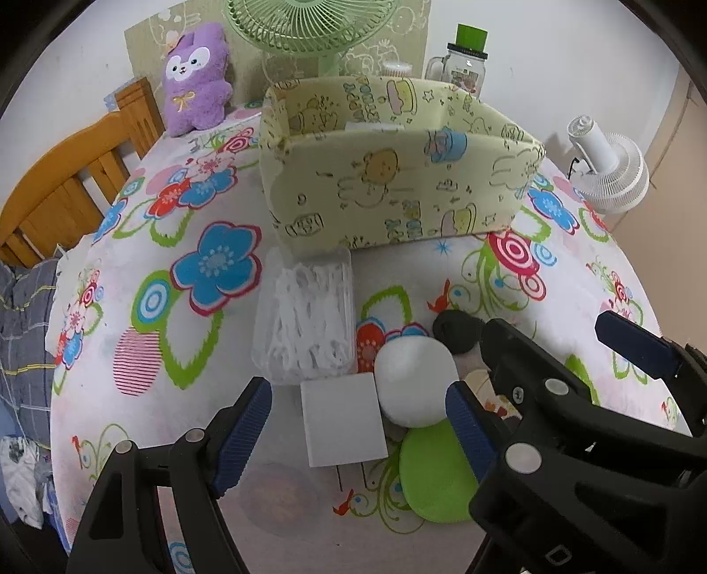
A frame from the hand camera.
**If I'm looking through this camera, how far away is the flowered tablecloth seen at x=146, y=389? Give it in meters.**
0.146 meters from the camera.

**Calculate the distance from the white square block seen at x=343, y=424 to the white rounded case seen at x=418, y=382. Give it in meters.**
It's about 0.046 meters.

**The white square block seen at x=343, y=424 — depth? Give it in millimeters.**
The white square block seen at x=343, y=424 sits about 125 millimeters away.

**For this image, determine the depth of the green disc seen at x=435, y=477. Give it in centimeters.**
The depth is 12.5 centimeters.

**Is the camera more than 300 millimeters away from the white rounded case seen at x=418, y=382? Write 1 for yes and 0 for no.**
0

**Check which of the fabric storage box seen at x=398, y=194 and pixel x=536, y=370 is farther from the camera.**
The fabric storage box seen at x=398, y=194 is further.

